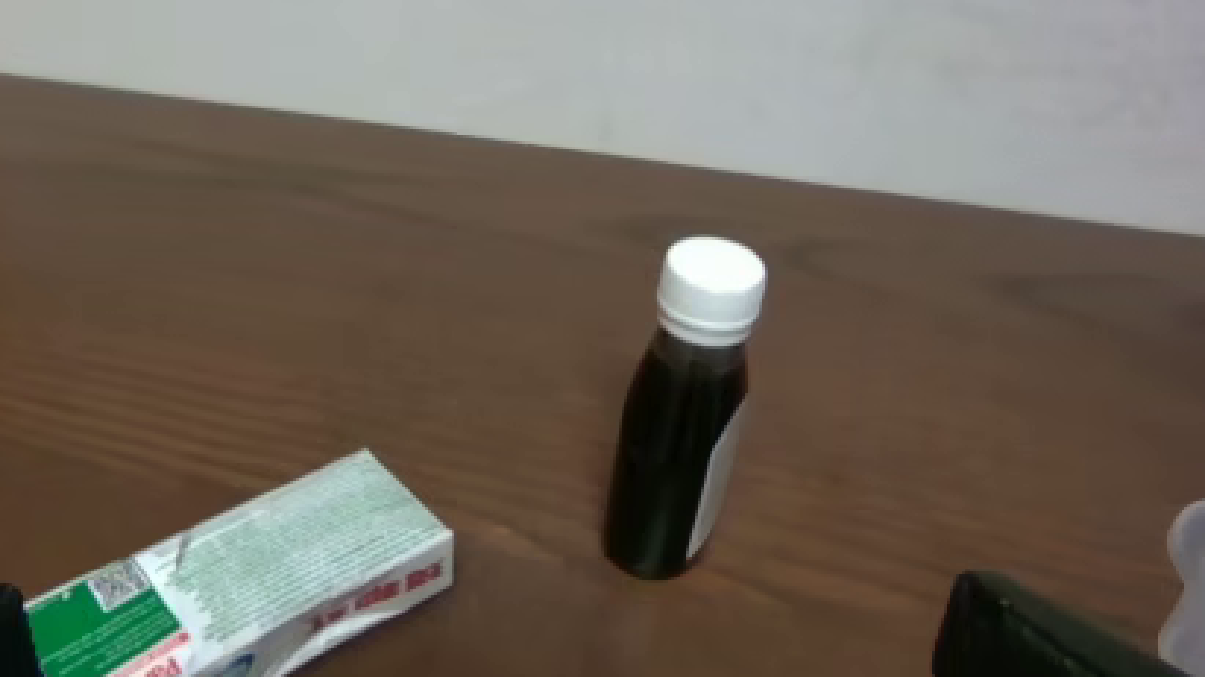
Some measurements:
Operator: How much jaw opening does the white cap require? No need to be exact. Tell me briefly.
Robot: roughly 3cm
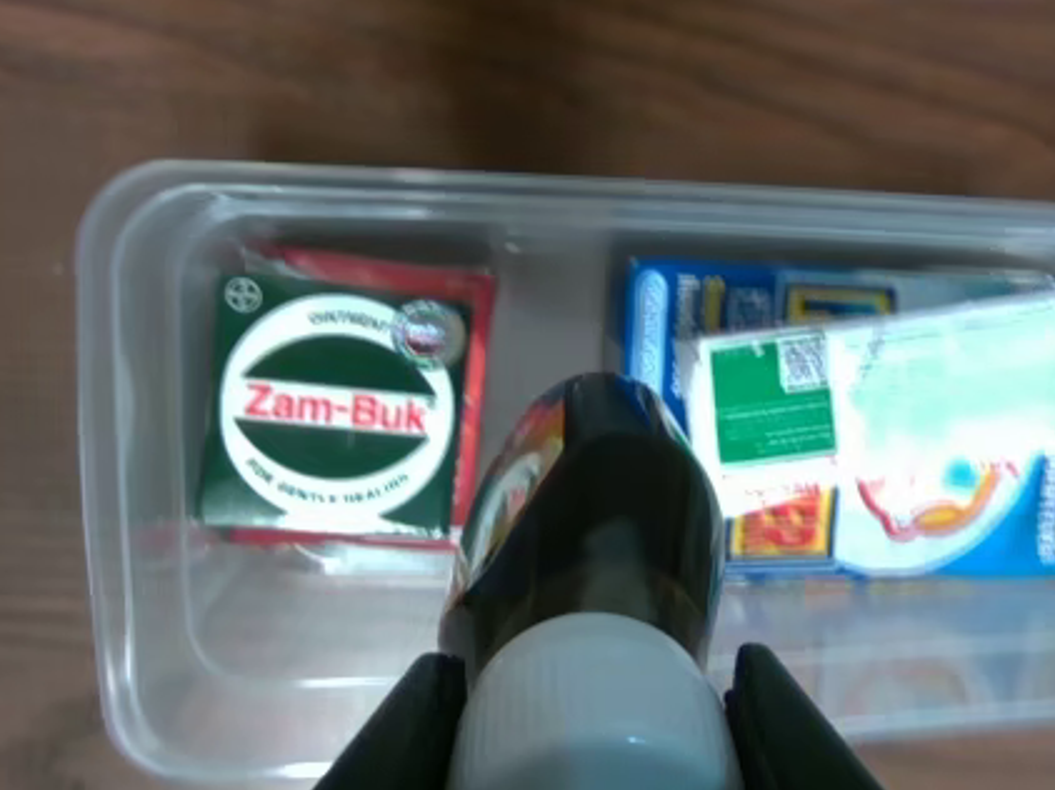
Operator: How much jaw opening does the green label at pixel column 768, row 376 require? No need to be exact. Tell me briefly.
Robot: roughly 3cm
